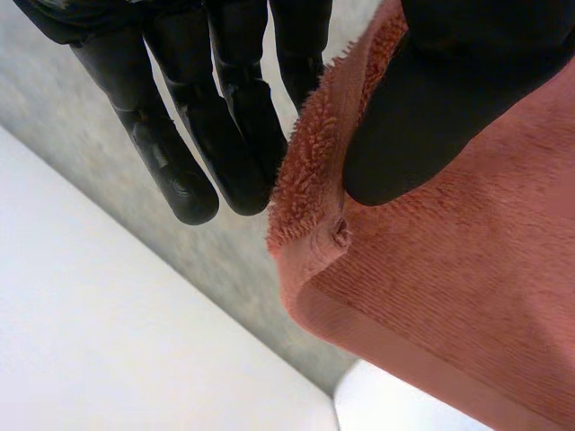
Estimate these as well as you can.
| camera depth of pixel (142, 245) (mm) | 728 |
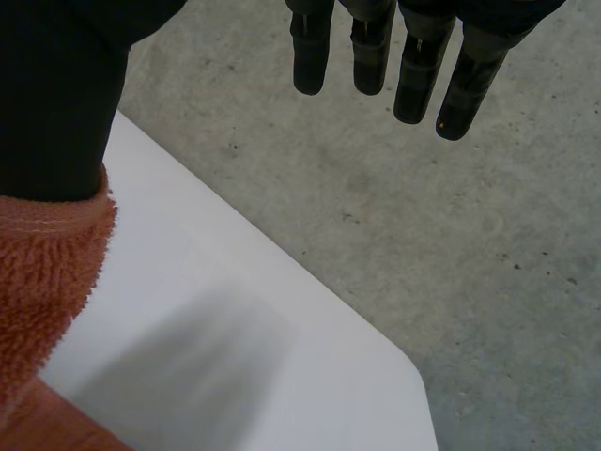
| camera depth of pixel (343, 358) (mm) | 432 |
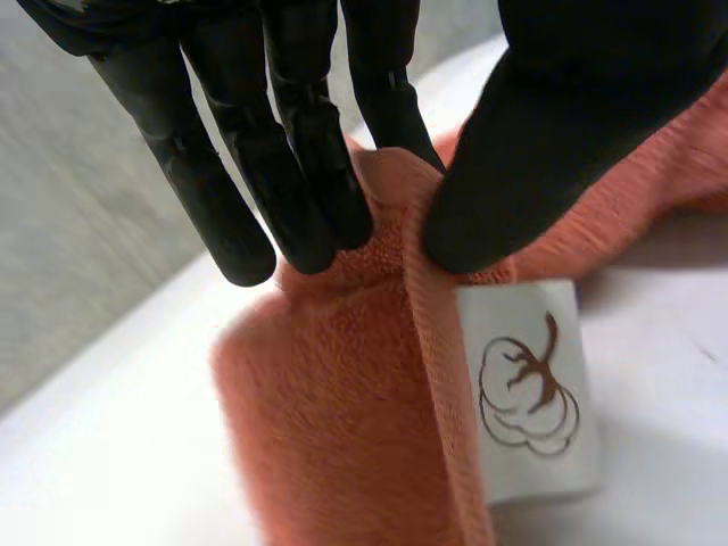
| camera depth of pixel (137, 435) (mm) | 267 |
